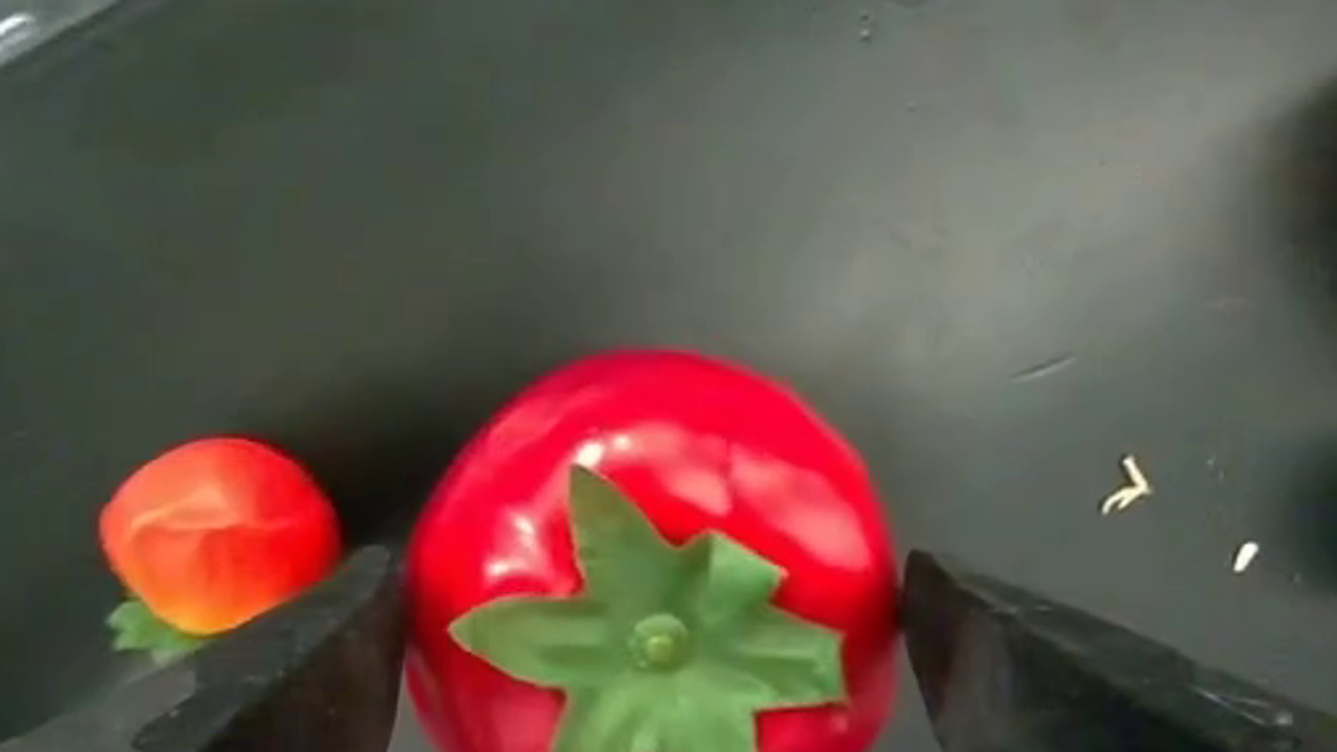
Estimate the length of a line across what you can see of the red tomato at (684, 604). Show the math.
Actual span ≈ 5.9 cm
Edge pixels: (411, 604), (896, 604)
Span in the image = 896 − 411 = 485 px
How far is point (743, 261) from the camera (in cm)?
15.4
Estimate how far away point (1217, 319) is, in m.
0.163
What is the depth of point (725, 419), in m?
0.101
